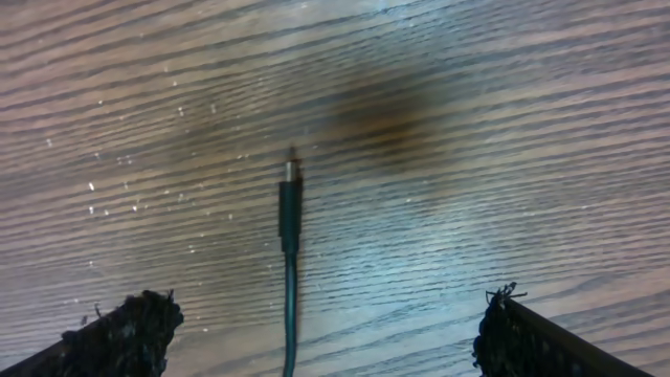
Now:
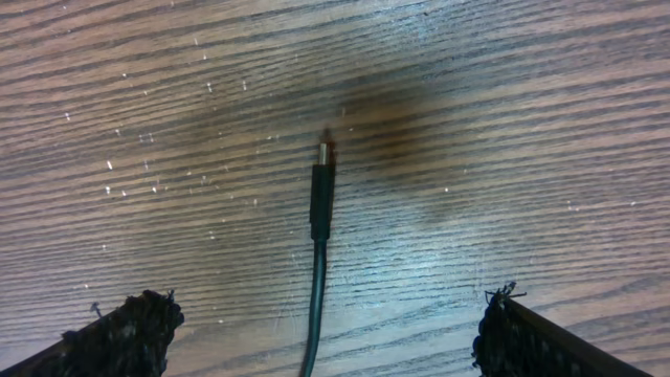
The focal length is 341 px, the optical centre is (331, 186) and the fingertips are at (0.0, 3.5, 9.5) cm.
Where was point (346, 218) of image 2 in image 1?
[316, 229]
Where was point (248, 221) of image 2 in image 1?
[225, 235]
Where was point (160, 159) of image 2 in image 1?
[139, 180]
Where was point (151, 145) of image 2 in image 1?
[129, 166]
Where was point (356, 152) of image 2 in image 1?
[322, 167]
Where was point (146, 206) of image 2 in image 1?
[128, 224]
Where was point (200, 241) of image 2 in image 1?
[181, 255]
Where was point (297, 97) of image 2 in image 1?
[263, 119]
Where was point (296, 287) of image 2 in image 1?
[274, 295]
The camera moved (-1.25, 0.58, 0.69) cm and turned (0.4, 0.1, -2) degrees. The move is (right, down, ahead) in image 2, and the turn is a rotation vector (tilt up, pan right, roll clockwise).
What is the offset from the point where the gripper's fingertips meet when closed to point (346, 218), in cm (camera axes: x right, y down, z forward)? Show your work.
In image 1: (316, 229)
Lens distortion: small
Corrected for the turn = (316, 229) rotated by (-0.4, -0.1, 2) degrees = (314, 231)
Parallax in x = 314 - 346 = -32 px
Pixels from centre = 314 - 331 = -17 px
Depth = (focal length * move right - pixels from centre * move ahead) / parallax = (341 * (-1.25) - (-17) * 0.69) / (-32) = (-426.25 - (-11.73)) / (-32) = -414.52 / (-32) = 13.0 cm
Right of the camera = (x - centre x) * depth / focal length = (346 - 331) * 13.0 / 341 = 0.6 cm
Down from the camera = (y - centre y) * depth / focal length = (218 - 186) * 13.0 / 341 = 1.2 cm
Offset = (right, down, depth) - fingertips = (0.6, 1.2, 13.0) - (0.0, 3.5, 9.5) = (0.6, -2.3, 3.5) cm
Between the fingers? no
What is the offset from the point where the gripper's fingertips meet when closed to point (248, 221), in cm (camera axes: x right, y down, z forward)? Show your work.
In image 1: (225, 235)
Lens distortion: small
Corrected for the turn = (225, 235) rotated by (-0.4, -0.1, 2) degrees = (223, 234)
Parallax in x = 223 - 248 = -25 px
Pixels from centre = 223 - 331 = -108 px
Depth = (focal length * move right - pixels from centre * move ahead) / parallax = (341 * (-1.25) - (-108) * 0.69) / (-25) = (-426.25 - (-74.52)) / (-25) = -351.73 / (-25) = 14.1 cm
Right of the camera = (x - centre x) * depth / focal length = (248 - 331) * 14.1 / 341 = -3.4 cm
Down from the camera = (y - centre y) * depth / focal length = (221 - 186) * 14.1 / 341 = 1.4 cm
Offset = (right, down, depth) - fingertips = (-3.4, 1.4, 14.1) - (0.0, 3.5, 9.5) = (-3.4, -2.1, 4.6) cm
Between the fingers? no
